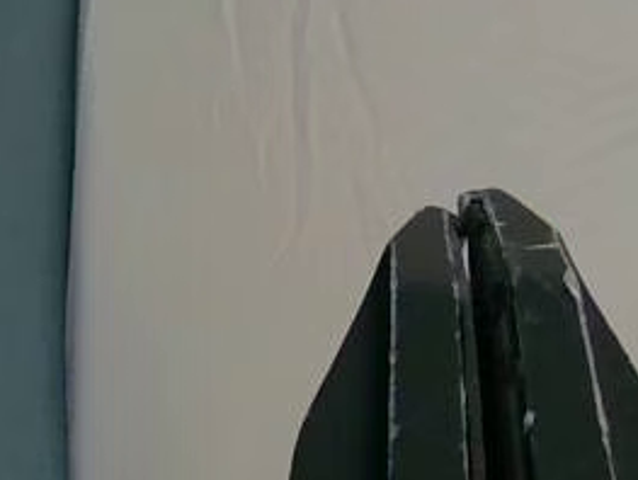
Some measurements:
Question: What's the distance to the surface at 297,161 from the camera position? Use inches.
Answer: 19.1

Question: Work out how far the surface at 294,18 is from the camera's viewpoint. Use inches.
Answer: 21.0

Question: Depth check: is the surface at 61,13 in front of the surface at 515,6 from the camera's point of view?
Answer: nope

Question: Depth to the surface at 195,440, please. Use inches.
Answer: 17.0

